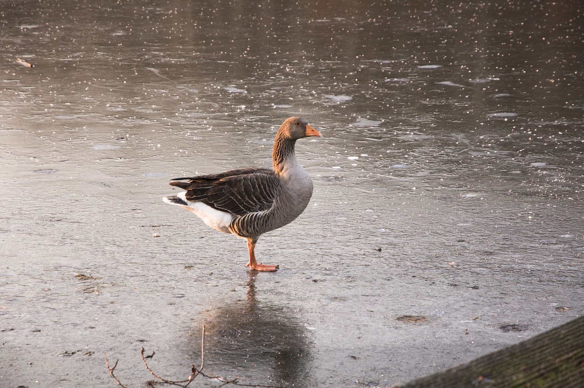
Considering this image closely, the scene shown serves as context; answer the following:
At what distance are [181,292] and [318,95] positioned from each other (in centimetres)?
1116

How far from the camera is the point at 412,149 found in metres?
15.4

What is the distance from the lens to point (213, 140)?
52.2 ft

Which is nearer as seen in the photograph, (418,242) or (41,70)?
(418,242)

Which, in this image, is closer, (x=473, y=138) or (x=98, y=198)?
(x=98, y=198)

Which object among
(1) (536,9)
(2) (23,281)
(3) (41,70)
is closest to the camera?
(2) (23,281)

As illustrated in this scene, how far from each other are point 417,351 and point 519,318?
1.01 meters

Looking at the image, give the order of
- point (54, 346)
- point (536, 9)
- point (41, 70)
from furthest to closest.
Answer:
1. point (536, 9)
2. point (41, 70)
3. point (54, 346)

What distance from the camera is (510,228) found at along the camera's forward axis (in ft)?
36.2

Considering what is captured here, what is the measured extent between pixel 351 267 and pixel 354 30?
20097 millimetres

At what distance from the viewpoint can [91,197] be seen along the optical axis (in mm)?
12453

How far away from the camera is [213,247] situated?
34.6 feet

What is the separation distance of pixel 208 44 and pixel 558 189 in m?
15.0

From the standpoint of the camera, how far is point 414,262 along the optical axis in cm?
983

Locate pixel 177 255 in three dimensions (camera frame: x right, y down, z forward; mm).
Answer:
(-894, 481, 10086)

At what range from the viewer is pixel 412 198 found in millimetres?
12477

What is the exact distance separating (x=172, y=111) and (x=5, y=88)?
3657 millimetres

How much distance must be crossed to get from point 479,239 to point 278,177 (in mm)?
1878

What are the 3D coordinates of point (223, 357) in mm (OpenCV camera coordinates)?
(-384, 921, 7289)

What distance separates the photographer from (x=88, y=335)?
25.3 feet

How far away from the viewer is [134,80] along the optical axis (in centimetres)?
2141

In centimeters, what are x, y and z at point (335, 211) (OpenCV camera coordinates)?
(40, 16, 1197)

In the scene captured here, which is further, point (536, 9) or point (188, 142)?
point (536, 9)
